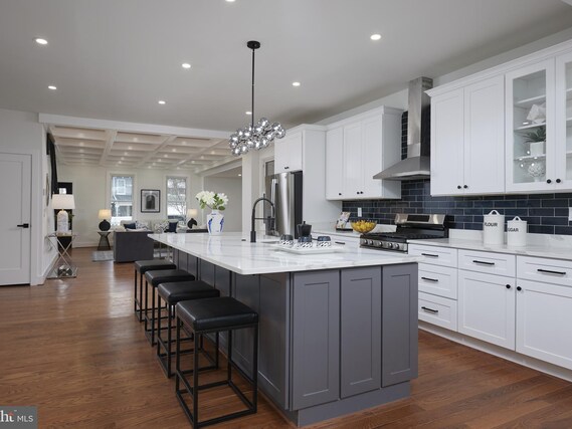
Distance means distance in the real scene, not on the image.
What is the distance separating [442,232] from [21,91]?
17.4 ft

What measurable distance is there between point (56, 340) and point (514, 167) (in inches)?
164

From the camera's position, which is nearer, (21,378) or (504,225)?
(21,378)

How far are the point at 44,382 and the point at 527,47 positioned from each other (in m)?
4.60

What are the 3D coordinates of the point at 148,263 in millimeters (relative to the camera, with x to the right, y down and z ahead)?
(-1439, 515, 4135)

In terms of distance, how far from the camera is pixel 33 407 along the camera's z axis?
7.50 feet

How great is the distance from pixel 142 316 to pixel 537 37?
4.54 m

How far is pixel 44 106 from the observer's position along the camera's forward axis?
5641 mm

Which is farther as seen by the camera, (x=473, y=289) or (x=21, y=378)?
(x=473, y=289)

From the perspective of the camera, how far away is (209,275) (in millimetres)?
3563

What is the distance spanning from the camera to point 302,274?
6.79ft

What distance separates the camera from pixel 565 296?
257cm

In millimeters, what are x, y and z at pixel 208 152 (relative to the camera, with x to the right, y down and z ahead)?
(-1827, -1474, 9330)

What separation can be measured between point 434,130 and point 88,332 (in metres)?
3.88

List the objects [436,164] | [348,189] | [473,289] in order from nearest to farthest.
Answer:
[473,289]
[436,164]
[348,189]

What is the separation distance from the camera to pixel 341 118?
5.93 metres

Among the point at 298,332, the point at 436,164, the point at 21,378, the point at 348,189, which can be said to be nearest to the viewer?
the point at 298,332

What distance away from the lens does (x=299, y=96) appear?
516cm

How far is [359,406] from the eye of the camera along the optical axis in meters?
2.25

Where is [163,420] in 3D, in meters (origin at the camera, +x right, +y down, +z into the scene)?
(-0.66, 1.11, 2.14)

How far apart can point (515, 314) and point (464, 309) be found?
449mm

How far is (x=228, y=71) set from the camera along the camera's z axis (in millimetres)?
4209

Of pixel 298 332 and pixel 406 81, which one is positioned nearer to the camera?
pixel 298 332
